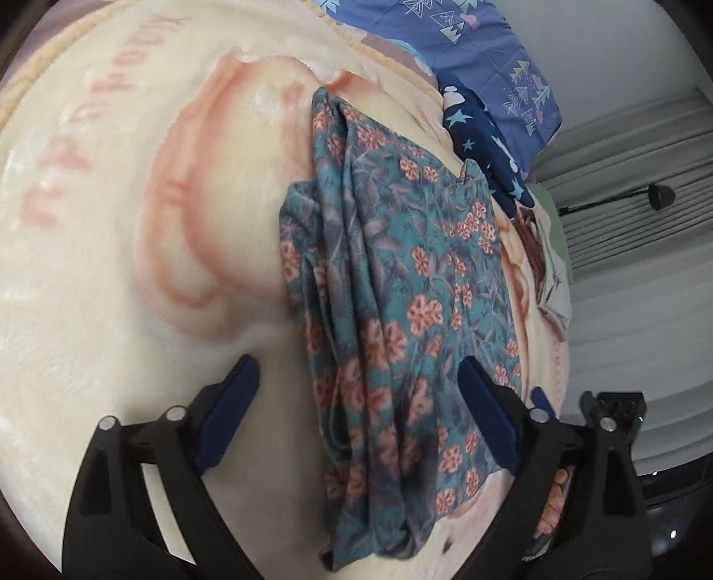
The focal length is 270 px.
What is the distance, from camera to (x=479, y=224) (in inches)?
9.99

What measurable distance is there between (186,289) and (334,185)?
8.5 centimetres

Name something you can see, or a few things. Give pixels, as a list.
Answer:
- cream blanket (111, 250)

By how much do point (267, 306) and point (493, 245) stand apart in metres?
0.234

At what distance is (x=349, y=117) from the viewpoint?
153 mm

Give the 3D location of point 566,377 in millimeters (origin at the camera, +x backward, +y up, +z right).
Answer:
(-582, -271, 598)

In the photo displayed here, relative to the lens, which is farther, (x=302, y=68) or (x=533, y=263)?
(x=533, y=263)

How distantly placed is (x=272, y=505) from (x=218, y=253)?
0.383ft

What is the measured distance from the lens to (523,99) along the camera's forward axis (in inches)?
32.90

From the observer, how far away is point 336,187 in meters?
0.131

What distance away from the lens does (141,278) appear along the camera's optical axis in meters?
0.085

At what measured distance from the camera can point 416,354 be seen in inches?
4.51

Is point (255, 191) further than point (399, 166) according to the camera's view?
No

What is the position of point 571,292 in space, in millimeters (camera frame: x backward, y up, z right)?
(-1096, -48, 1100)

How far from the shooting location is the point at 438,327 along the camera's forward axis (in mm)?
133

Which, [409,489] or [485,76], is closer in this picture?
[409,489]

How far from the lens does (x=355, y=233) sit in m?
0.122

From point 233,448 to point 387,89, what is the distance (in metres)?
0.440
